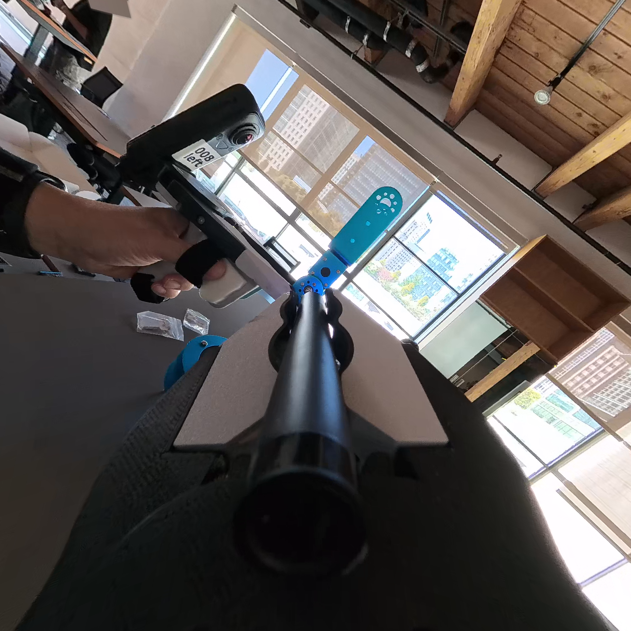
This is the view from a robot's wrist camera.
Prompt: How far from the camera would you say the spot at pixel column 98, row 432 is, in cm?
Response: 21.5 cm

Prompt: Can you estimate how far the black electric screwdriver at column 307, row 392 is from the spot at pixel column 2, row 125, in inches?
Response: 59.8 in

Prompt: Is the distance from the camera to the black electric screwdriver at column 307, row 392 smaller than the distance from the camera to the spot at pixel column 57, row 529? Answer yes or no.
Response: yes

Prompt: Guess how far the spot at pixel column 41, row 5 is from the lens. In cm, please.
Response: 229.8 cm

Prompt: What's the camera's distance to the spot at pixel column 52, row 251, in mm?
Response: 206 mm

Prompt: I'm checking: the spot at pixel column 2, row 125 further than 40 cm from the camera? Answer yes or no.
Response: yes

